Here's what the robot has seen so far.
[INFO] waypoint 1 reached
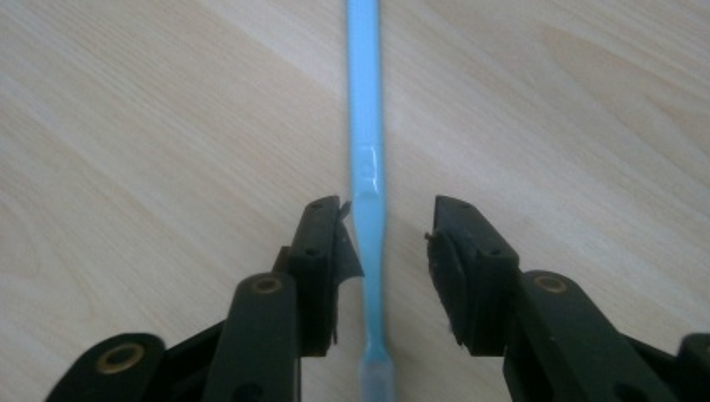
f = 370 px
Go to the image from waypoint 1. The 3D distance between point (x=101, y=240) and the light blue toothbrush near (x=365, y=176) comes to 4.4 inches.
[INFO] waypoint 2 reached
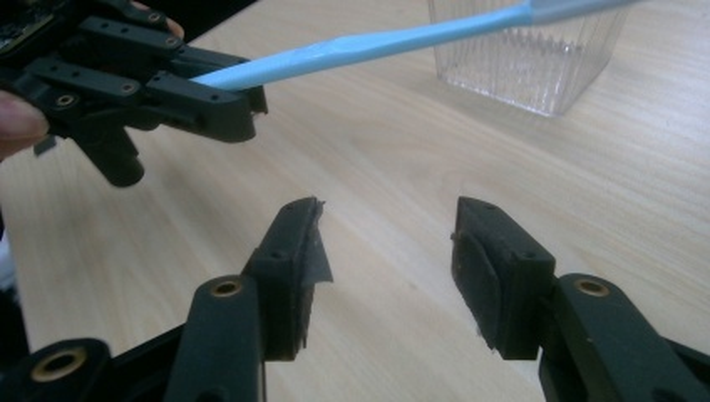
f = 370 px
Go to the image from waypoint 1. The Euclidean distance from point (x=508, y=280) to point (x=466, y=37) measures 4.3 inches.
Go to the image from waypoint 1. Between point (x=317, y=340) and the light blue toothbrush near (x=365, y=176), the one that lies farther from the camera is the light blue toothbrush near (x=365, y=176).
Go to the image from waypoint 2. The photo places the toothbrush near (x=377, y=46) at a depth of 5.8 inches.
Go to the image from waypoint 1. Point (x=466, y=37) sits 5.6 inches from the camera.
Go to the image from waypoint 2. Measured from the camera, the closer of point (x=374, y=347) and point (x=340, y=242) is point (x=374, y=347).
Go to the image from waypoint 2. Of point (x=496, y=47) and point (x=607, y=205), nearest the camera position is point (x=607, y=205).
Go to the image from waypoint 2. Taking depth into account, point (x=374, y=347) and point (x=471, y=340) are 1.8 inches apart.
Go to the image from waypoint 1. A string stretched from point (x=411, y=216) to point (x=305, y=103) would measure 2.4 inches.
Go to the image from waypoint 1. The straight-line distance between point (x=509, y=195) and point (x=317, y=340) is 3.7 inches.
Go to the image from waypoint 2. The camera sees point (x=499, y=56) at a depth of 9.1 inches.
